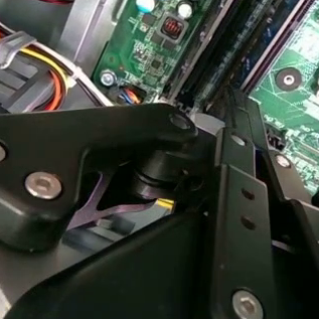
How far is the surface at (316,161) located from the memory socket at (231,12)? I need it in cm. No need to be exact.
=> 9
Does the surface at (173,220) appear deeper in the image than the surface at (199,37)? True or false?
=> false
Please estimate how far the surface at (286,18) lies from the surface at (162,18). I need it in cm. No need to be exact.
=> 5
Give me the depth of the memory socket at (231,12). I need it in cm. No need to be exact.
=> 16
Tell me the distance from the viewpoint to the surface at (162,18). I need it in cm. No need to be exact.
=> 17
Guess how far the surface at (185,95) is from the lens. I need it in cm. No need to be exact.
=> 19
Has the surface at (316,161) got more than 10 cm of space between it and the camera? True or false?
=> true
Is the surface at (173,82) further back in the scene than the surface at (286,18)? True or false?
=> true
